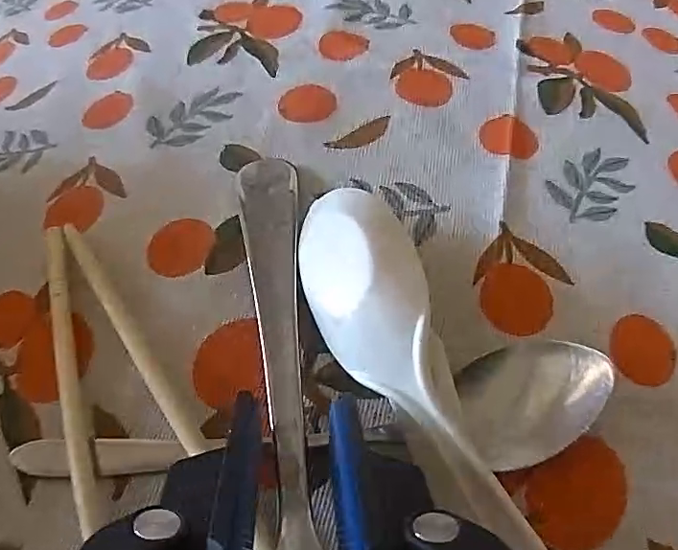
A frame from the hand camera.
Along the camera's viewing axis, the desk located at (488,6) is 236 millimetres out.
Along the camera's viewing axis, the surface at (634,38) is 222 millimetres out.
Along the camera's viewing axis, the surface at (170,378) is 142 millimetres out.
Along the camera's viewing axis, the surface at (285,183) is 174 millimetres out.
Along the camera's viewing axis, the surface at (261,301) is 150 millimetres out.
